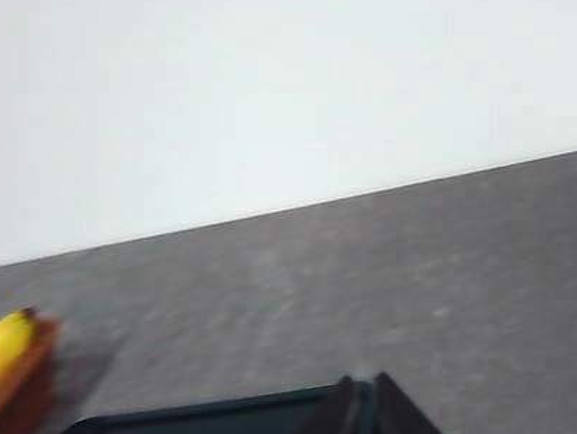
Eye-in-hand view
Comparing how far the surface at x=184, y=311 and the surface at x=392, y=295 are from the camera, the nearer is the surface at x=392, y=295.
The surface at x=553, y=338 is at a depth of 0.45 metres.
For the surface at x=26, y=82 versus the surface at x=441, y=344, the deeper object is the surface at x=26, y=82.
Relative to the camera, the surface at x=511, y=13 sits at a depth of 0.67 metres.
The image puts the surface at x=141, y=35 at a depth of 0.77 metres.
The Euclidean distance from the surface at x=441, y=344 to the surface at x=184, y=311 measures 0.29 metres.
